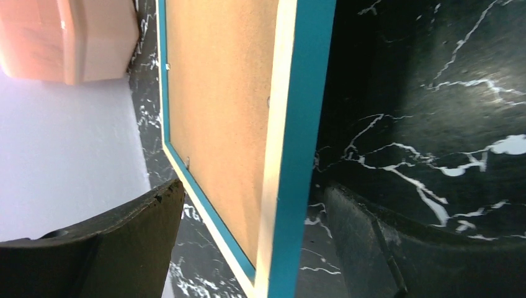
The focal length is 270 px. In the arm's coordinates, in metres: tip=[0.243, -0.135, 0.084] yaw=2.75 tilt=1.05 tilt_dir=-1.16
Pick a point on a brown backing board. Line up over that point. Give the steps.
Brown backing board: at (219, 31)
Going straight down, the gripper lands at: (333, 161)
Offset right in the picture ~ -0.074 m
Offset up in the picture ~ 0.094 m
Picture right, in the arm's axes = (cos(yaw), sin(yaw)) = (cos(2.75), sin(2.75)) = (-0.924, 0.382)
Picture up, in the arm's axes = (-sin(yaw), cos(yaw)) = (-0.382, -0.924)
Move = offset right * picture right + offset up * picture up = -0.074 * (-0.924, 0.382) + 0.094 * (-0.382, -0.924) = (0.032, -0.115) m
Goal = tip + move = (0.243, -0.135) + (0.032, -0.115) = (0.275, -0.250) m
Length of the move = sqrt(0.032**2 + (-0.115)**2) = 0.119 m
Lined up before the move (within 0.02 m)? 0.119 >= 0.02, so no
